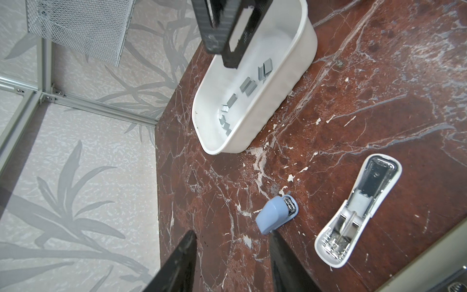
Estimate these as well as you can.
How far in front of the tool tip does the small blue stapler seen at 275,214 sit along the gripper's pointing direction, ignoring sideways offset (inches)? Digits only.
3.2
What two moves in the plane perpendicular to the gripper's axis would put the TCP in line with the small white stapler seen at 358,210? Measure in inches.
4.9 right and 1.5 down
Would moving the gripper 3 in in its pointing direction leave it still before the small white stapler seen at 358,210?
Nope.
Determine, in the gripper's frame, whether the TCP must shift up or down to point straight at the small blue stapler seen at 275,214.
down
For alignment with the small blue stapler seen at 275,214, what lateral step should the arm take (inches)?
2.1 right
